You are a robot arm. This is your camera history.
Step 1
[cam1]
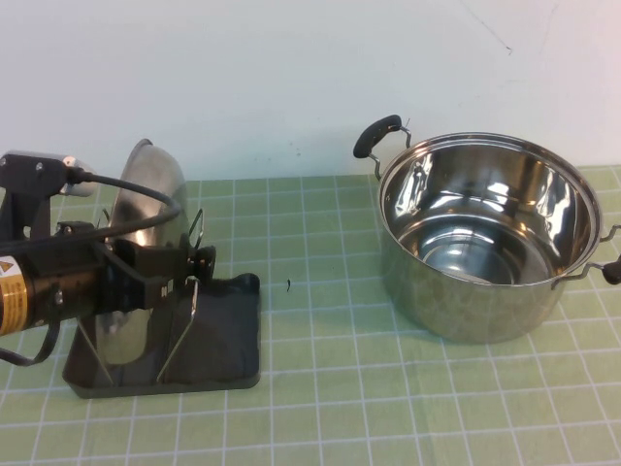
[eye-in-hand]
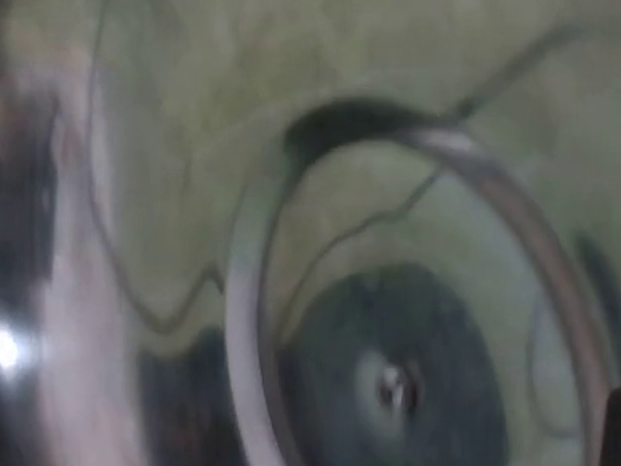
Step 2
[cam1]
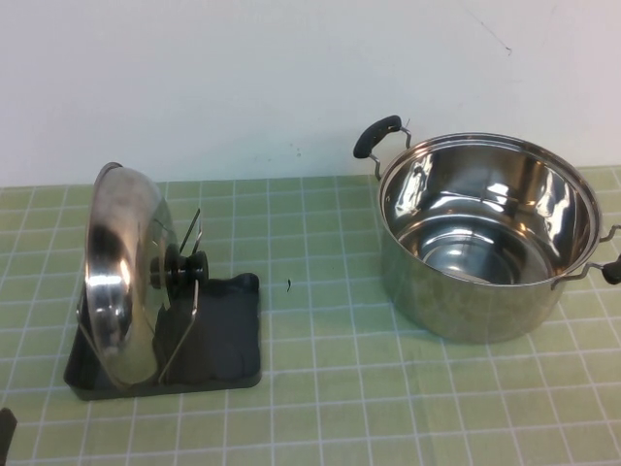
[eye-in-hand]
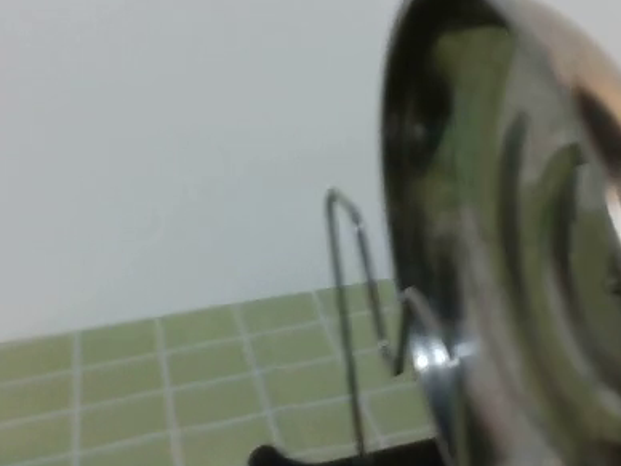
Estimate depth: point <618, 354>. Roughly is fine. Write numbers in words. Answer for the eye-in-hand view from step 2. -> Thirty-three centimetres.
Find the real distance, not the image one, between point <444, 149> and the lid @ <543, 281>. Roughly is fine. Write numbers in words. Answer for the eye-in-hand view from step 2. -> Seven centimetres.
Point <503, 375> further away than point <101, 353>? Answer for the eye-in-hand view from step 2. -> No.
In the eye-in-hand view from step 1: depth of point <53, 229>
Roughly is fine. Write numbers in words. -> Twenty-four centimetres.
